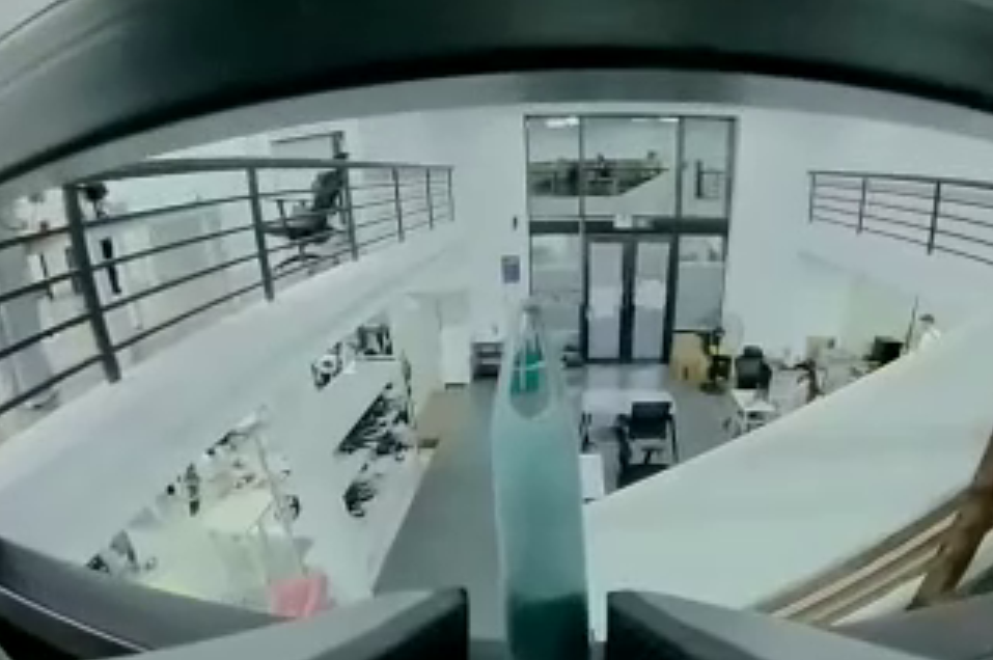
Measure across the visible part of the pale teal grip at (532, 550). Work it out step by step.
Physical size ≈ 1.8 cm
Opposite edges: (502, 553), (583, 546)
Apparent size = sqrt((583 - 502)^2 + (553 - 546)^2) = 81 px
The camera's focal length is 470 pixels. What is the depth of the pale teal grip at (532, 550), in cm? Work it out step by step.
Distance from the camera = focal length * physical size / apparent size = 470 * 1.8 / 81 = 10.4 cm
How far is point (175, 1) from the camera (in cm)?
4.4
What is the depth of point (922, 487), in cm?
179.7
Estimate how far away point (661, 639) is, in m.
0.078
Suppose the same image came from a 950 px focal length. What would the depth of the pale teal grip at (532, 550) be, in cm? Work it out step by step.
Distance from the camera = focal length * physical size / apparent size = 950 * 1.8 / 81 = 21.1 cm
